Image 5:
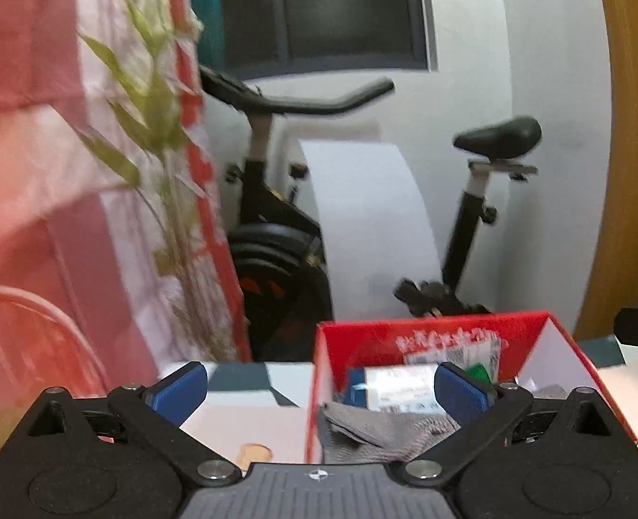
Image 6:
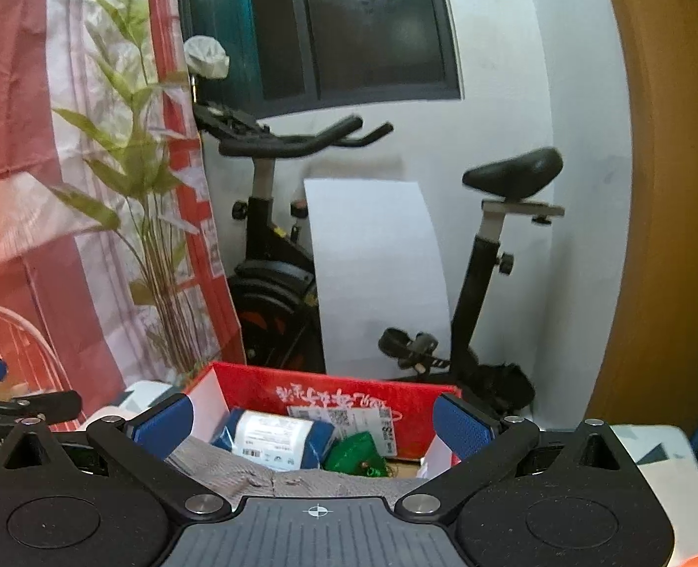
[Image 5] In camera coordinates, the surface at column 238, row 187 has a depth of 0.918 m.
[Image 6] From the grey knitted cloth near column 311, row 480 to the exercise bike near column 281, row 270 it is 0.715 m.
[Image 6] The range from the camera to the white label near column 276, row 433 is 0.393 m.
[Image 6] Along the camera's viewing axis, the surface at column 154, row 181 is 0.665 m out.
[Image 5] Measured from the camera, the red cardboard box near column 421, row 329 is 0.405 m away.
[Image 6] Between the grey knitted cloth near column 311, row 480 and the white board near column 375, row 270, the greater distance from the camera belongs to the white board.
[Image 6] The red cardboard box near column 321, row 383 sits 0.407 m from the camera.
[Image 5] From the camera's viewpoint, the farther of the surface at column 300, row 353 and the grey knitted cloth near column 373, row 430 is the surface at column 300, row 353.
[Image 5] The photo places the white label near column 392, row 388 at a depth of 0.384 m.
